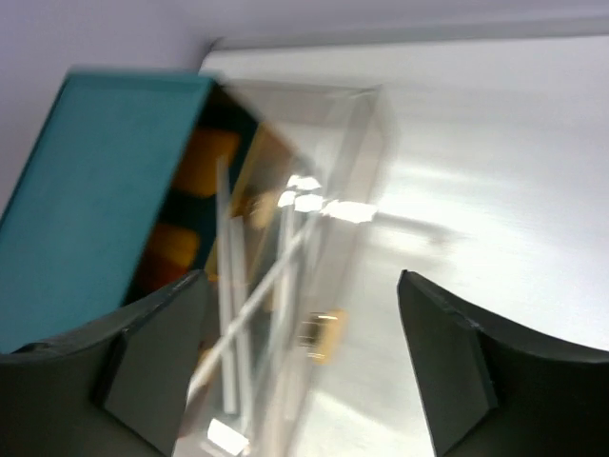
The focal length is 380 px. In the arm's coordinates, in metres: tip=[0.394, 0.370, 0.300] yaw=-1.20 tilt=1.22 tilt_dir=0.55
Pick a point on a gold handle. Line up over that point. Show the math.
Gold handle: pixel (319, 334)
Spot straight below the gripper: (428, 324)
Gap right in the image ≈ -0.038 m
Gap up in the image ≈ -0.017 m
Image right, in the arm's axes = (cos(yaw), sin(yaw)) = (cos(-1.20), sin(-1.20)) = (0.362, -0.932)
Image up, in the arm's axes = (-sin(yaw), cos(yaw)) = (0.932, 0.362)
Move = gap right × image right + gap up × image up = -0.038 × (0.362, -0.932) + (-0.017) × (0.932, 0.362) = (-0.030, 0.029) m
Target = tip + move = (0.394, 0.370) + (-0.030, 0.029) = (0.364, 0.399) m
Distance to move = √((-0.030)² + 0.029²) = 0.042 m
Lined up before the move (within 0.02 m)? 0.042 ≥ 0.02, so no
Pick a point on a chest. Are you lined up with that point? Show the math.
Chest: pixel (86, 181)
Spot straight below the gripper: (428, 324)
Gap right in the image ≈ -0.256 m
Gap up in the image ≈ 0.124 m
Image right, in the arm's axes = (cos(yaw), sin(yaw)) = (cos(-1.20), sin(-1.20)) = (0.362, -0.932)
Image up, in the arm's axes = (-sin(yaw), cos(yaw)) = (0.932, 0.362)
Move = gap right × image right + gap up × image up = -0.256 × (0.362, -0.932) + 0.124 × (0.932, 0.362) = (0.023, 0.283) m
Target = tip + move = (0.394, 0.370) + (0.023, 0.283) = (0.417, 0.653) m
Distance to move = √(0.023² + 0.283²) = 0.284 m
Lined up (within 0.02 m)? 0.284 ≥ 0.02, so no
